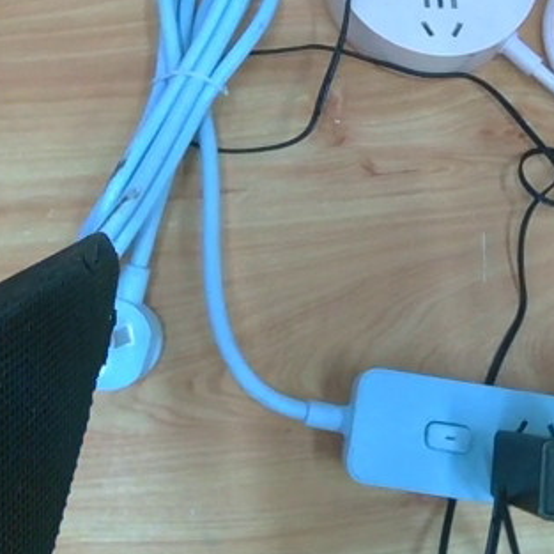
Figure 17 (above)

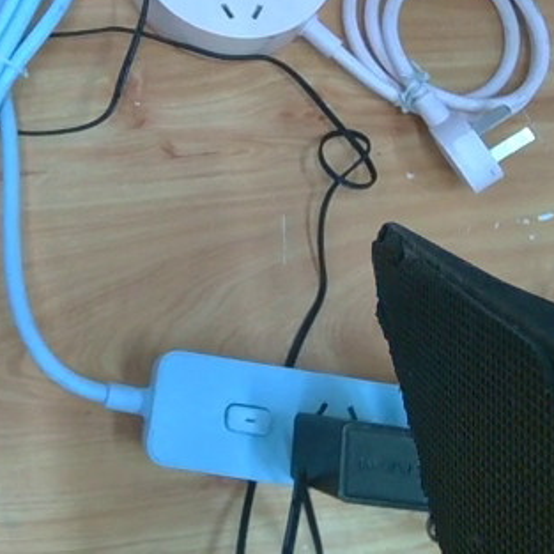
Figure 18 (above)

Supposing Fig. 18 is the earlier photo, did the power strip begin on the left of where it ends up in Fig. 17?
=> yes
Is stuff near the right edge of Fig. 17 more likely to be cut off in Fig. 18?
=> no
